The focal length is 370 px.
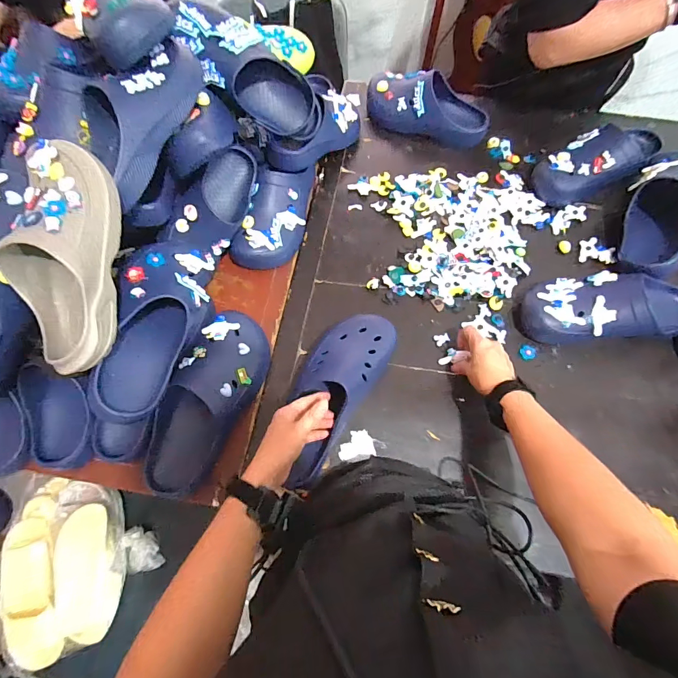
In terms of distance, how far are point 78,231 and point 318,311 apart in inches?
14.89

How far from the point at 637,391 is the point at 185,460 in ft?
2.49

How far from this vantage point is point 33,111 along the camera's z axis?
53.2 cm

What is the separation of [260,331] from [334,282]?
0.563ft

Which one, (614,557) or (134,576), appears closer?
(614,557)

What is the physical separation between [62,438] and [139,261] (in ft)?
1.00

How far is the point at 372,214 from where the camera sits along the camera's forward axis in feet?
2.50

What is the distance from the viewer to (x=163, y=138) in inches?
21.02

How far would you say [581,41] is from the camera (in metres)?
0.63

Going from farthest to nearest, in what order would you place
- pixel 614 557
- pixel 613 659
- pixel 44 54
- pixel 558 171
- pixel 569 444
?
pixel 558 171 > pixel 44 54 > pixel 569 444 > pixel 614 557 > pixel 613 659

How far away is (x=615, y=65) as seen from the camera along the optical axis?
0.78 meters

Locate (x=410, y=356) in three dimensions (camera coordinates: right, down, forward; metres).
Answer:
(0.129, 0.032, 0.670)

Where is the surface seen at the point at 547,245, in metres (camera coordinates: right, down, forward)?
(0.411, -0.183, 0.732)

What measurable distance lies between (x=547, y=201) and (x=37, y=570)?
1.32 m

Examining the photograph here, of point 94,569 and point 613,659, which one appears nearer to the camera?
point 613,659

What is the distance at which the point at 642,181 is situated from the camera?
0.70m

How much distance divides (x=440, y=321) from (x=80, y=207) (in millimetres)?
556

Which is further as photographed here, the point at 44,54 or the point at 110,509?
the point at 110,509

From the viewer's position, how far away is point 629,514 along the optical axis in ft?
1.15

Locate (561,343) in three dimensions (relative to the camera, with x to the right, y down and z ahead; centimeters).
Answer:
(38.9, 0.8, 65.1)

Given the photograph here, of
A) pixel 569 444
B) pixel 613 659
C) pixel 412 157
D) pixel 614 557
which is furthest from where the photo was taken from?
pixel 412 157

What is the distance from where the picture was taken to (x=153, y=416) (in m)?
0.57

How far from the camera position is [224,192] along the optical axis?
0.67 meters
